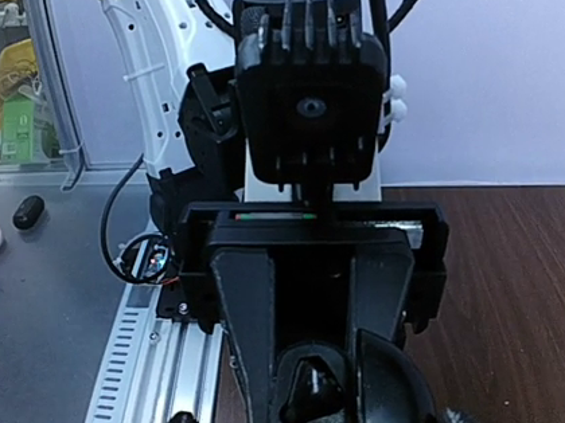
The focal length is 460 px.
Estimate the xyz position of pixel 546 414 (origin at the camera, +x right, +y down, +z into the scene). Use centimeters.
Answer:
(26.1, 20.8, 37.3)

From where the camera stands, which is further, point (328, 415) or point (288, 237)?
point (288, 237)

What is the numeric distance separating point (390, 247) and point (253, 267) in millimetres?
45

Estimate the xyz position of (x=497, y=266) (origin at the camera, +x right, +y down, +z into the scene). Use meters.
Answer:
(0.271, 0.072, 0.534)

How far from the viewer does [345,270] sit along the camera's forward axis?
0.500 feet

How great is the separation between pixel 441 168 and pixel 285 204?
61.8cm

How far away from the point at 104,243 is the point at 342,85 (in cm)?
45.6

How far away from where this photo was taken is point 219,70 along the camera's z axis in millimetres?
279

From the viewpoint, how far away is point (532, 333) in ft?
1.48

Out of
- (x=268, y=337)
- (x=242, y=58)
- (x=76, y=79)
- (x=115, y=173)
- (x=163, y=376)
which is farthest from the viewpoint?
(x=115, y=173)

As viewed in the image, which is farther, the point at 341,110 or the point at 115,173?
the point at 115,173

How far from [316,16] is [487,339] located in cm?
45.6

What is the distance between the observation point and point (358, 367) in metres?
0.10

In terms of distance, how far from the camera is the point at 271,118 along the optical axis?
113 millimetres

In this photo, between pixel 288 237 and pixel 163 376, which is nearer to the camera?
pixel 288 237

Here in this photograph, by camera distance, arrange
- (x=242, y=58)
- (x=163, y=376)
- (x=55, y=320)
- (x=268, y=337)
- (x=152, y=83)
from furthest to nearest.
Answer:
1. (x=55, y=320)
2. (x=163, y=376)
3. (x=152, y=83)
4. (x=268, y=337)
5. (x=242, y=58)

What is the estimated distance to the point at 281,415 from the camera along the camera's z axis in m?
0.11

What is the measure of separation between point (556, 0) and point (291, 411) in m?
0.68

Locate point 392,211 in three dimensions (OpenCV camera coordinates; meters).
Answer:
(0.040, 0.000, 0.166)

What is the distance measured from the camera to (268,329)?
12.9 cm

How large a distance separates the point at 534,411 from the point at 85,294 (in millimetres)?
522

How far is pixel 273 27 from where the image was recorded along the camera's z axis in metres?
0.10

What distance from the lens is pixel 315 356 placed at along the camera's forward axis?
0.11 m
